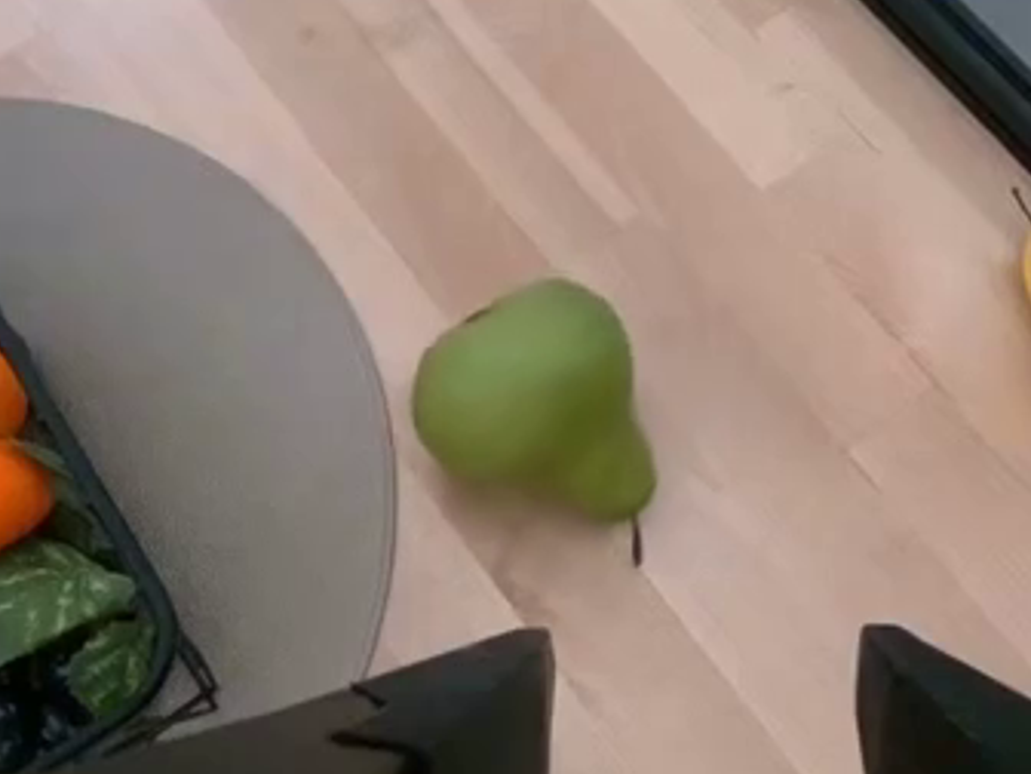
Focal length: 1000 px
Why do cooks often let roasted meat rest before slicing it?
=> Resting helps the meat keep more of its juices when it is cut.
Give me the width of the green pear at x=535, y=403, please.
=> 0.078 m.
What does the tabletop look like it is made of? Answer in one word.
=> Wood
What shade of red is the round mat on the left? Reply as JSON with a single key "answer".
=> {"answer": "The round mat is not red; it is grey."}
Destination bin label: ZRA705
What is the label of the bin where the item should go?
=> Bin ZRA705
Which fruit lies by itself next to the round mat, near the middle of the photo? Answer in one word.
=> Pear
